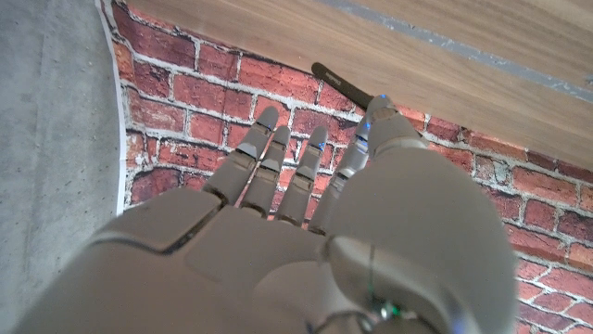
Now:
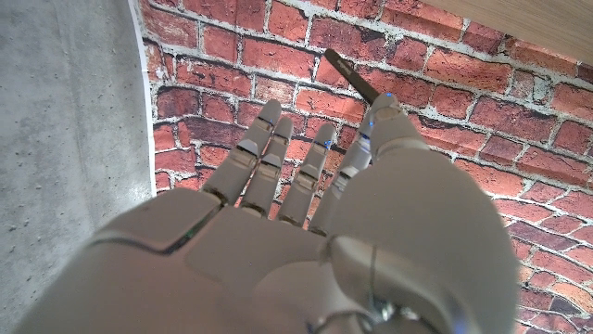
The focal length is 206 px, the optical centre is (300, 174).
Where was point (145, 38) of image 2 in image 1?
[128, 129]
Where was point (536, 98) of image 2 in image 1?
[499, 180]
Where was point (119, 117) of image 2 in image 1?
[86, 201]
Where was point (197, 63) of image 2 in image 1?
[182, 145]
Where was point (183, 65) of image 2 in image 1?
[167, 147]
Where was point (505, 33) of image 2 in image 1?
[461, 126]
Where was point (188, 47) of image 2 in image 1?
[174, 131]
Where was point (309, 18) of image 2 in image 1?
[291, 109]
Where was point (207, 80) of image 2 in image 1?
[190, 160]
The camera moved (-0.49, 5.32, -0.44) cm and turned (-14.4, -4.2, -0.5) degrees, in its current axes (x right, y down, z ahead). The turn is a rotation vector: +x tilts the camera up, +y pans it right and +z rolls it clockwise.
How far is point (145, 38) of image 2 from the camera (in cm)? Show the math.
Match in image 1: (128, 129)
Lens distortion: small, but non-square pixels can throw off triangulation
Depth ≈ 36.6 cm
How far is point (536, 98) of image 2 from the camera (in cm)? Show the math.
Match in image 1: (499, 180)
Lens distortion: small, but non-square pixels can throw off triangulation
Depth ≈ 46.7 cm
